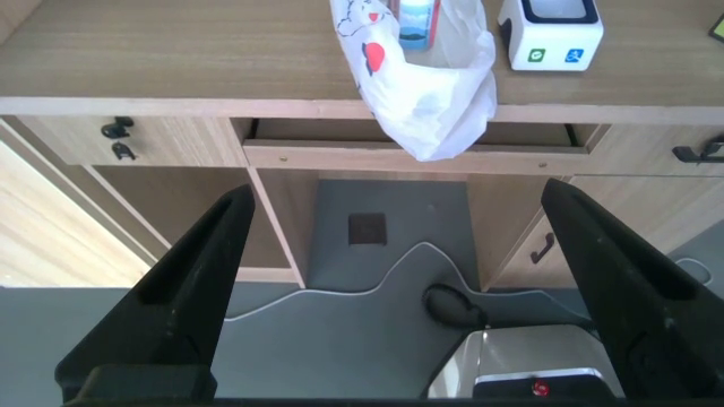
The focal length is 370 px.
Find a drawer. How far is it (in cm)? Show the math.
Pixel: (172, 141)
Opposite edges: (42, 139), (240, 142)
Span in pixels = sqrt((240 - 42)^2 + (142 - 139)^2) = 198 px
True span: about 28.5 cm
Depth = focal length * true span / span in pixels = 370 * 28.5 / 198 = 53.3 cm
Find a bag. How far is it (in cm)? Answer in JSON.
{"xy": [425, 91], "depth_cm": 32.3}
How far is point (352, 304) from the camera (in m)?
1.021
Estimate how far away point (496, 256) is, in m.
0.908
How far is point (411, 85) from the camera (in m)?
0.325
